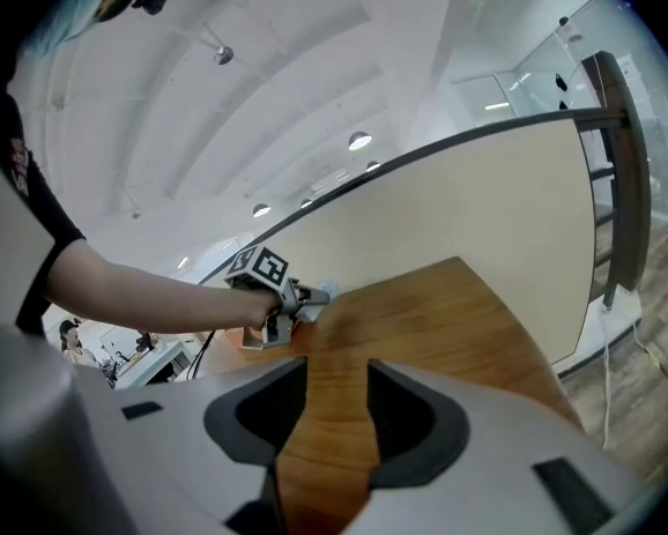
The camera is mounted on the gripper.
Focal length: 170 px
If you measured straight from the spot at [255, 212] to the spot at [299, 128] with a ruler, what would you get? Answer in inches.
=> 90.2 inches
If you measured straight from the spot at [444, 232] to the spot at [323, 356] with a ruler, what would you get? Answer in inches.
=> 15.0 inches
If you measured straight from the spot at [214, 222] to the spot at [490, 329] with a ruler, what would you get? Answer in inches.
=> 253.0 inches
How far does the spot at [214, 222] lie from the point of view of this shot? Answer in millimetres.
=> 4925 millimetres
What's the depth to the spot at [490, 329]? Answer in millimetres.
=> 167 millimetres
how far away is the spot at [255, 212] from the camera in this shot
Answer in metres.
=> 4.232 metres
